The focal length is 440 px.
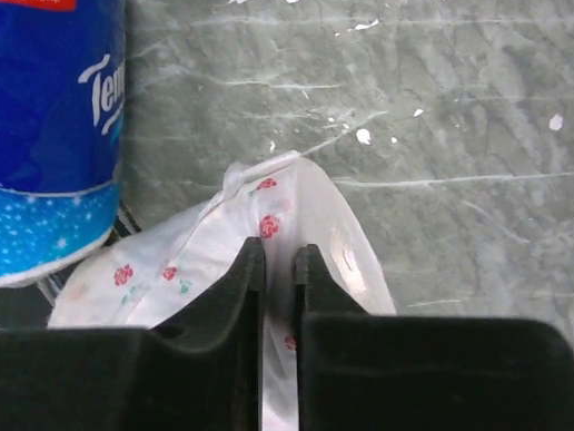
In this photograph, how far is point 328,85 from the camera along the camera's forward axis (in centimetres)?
20.9

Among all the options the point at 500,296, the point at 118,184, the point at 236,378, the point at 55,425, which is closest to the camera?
the point at 55,425

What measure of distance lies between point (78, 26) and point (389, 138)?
0.144 metres

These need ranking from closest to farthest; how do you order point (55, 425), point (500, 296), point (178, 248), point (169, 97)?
point (55, 425) < point (178, 248) < point (169, 97) < point (500, 296)

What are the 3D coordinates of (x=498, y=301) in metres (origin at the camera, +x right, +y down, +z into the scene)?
(0.124, 0.050, 0.252)

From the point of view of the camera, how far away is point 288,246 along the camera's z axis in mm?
154

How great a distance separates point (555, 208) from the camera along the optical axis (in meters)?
0.226

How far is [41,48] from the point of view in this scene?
13.3 cm

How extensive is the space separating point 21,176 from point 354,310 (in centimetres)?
11.6

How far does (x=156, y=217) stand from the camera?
0.246m

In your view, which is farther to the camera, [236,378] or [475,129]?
[475,129]

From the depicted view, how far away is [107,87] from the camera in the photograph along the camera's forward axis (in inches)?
6.42

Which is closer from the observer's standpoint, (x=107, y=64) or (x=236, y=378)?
(x=236, y=378)

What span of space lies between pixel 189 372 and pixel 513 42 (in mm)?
209

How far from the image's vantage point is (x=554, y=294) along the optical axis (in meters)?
0.248

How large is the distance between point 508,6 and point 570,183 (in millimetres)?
96

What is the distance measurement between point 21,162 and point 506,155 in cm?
21.0

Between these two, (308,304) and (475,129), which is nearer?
(308,304)

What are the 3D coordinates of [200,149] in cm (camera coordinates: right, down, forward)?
(-4.5, -3.4, 22.8)

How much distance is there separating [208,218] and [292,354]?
60 mm

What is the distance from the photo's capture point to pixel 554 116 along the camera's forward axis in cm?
20.6

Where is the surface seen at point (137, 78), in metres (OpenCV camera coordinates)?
(-0.074, -0.067, 0.215)

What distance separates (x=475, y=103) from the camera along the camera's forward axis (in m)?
0.207
